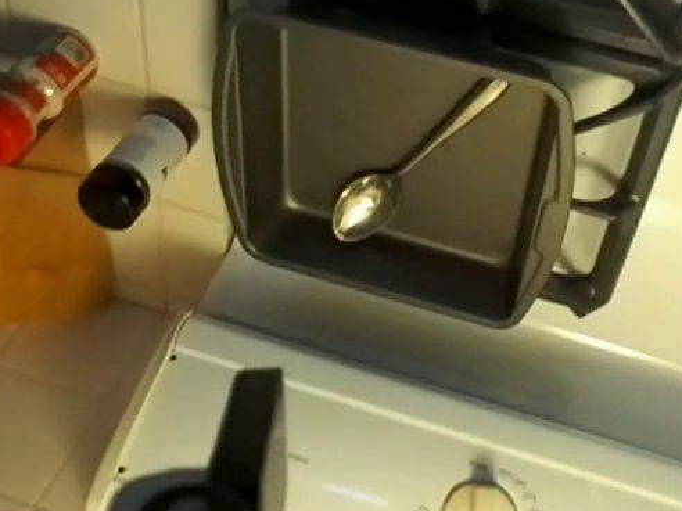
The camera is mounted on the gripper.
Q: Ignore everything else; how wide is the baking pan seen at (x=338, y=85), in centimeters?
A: Approximately 24.9 cm.
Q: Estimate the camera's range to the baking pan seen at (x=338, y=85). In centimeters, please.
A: Looks like 69.6 cm.
